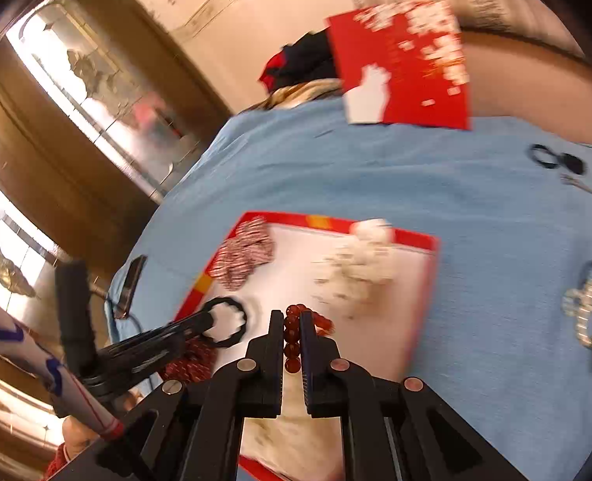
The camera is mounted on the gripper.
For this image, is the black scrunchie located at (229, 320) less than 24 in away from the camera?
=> yes
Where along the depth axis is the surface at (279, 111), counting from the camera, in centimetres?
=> 57.6 cm
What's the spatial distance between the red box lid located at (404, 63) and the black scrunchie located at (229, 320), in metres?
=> 0.471 m
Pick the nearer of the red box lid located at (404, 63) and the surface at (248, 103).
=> the red box lid located at (404, 63)
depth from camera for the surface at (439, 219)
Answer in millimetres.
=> 230 mm
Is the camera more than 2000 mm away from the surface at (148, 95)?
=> no
